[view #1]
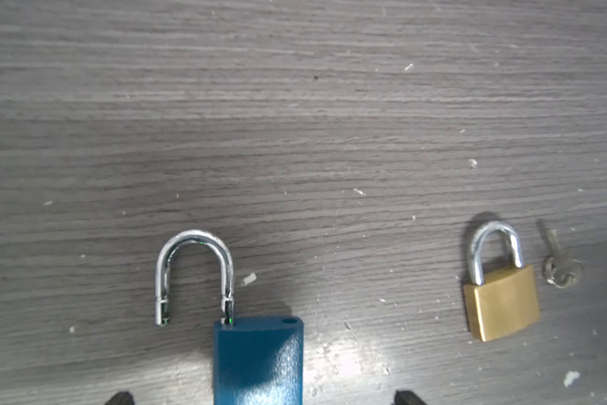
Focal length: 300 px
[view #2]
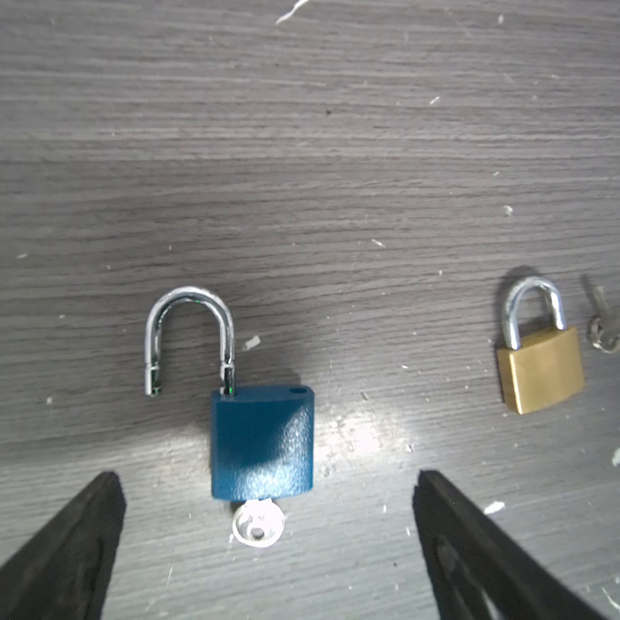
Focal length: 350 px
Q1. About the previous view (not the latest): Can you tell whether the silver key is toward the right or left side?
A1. right

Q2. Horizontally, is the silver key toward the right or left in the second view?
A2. right

